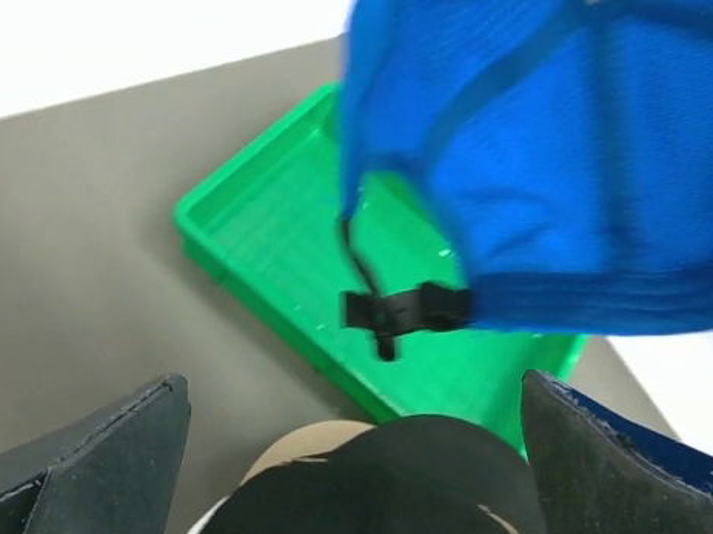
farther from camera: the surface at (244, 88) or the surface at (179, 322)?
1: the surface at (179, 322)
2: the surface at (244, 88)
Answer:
2
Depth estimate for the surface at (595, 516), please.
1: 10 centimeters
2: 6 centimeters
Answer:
1
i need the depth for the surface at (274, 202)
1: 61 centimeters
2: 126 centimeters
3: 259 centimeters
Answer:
1
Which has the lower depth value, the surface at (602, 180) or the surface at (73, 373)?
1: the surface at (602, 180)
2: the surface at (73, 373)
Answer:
1
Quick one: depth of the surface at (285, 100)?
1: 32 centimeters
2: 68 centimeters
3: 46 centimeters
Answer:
2
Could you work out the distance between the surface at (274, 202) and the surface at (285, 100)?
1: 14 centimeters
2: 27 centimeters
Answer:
1
